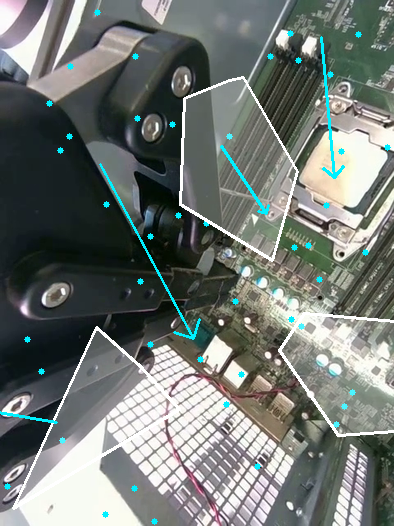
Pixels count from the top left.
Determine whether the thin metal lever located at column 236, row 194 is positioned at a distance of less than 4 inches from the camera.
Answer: no
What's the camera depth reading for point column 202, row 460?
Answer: Maybe 6.4 inches.
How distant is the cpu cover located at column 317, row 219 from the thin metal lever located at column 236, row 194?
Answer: Best guess: 2.4 inches.
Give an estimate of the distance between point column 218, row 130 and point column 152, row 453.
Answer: 8.5 inches or so.
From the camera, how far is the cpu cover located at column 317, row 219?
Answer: 8.5 inches.
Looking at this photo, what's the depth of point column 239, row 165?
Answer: Somewhere near 9.8 inches.
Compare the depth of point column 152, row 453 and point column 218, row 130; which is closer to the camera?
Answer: Should be point column 152, row 453.
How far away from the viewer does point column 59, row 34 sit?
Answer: 5.1 inches from the camera.
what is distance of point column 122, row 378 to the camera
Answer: Close to 4.2 inches.
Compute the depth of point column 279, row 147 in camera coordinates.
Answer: About 9.2 inches.
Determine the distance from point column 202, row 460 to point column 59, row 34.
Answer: It comes to 8.0 inches.
